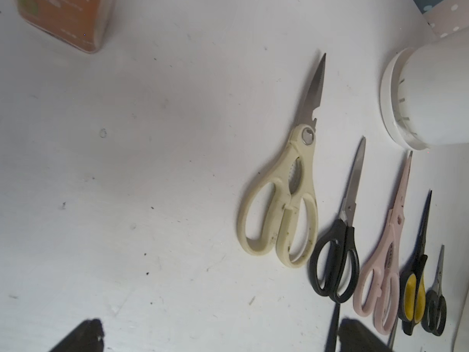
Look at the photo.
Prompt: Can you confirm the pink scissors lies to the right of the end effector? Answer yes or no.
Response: yes

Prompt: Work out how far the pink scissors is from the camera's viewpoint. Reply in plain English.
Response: The pink scissors sits about 296 millimeters away.

